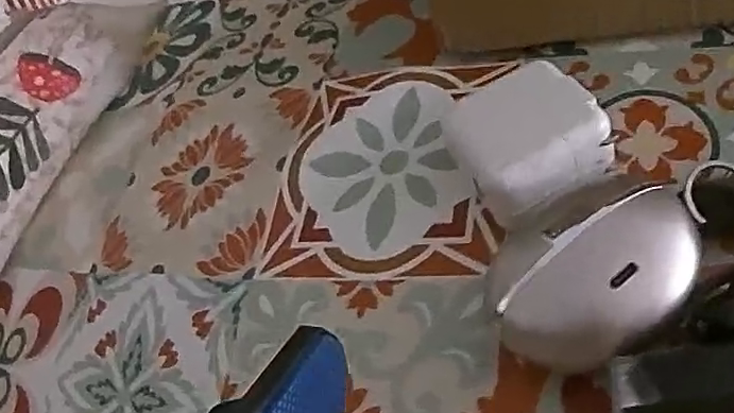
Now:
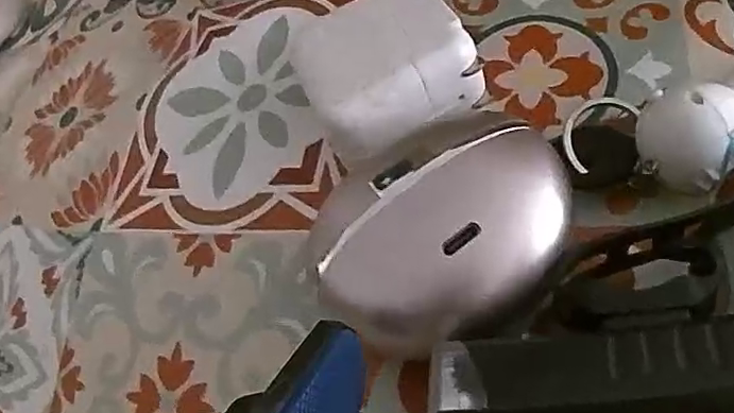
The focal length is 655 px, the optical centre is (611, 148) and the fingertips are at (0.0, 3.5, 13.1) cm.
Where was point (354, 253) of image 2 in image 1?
[532, 291]
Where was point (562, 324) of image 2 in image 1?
[697, 340]
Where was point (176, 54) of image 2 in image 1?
[310, 121]
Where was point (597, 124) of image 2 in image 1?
[709, 183]
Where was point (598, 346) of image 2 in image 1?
out of view
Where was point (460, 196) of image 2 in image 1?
[617, 243]
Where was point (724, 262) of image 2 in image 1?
out of view
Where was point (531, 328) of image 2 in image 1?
[672, 344]
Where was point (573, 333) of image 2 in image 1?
[711, 345]
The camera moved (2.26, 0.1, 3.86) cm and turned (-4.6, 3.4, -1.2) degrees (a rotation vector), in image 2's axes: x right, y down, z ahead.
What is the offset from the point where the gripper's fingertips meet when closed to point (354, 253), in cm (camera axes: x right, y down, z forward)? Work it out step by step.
Same point in image 1: (532, 291)
Lens distortion: too large to triangulate
Estimated depth: about 12.5 cm
Right of the camera: about -5.2 cm
Down from the camera: about 2.1 cm
From the fingertips = (right, down, depth) - fingertips = (-5.2, 2.1, 12.5) - (0.0, 3.5, 13.1) = (-5.2, -1.4, -0.6) cm
Would the fingertips close on that exact spot? no
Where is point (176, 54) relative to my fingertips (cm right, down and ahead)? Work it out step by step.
Same point in image 1: (310, 121)
Lens distortion: too large to triangulate
Estimated depth: about 20.2 cm
Right of the camera: about -16.1 cm
Down from the camera: about -3.5 cm
From the fingertips = (right, down, depth) - fingertips = (-16.1, -3.5, 20.2) - (0.0, 3.5, 13.1) = (-16.1, -7.0, 7.1) cm
Would the fingertips close on that exact spot? no
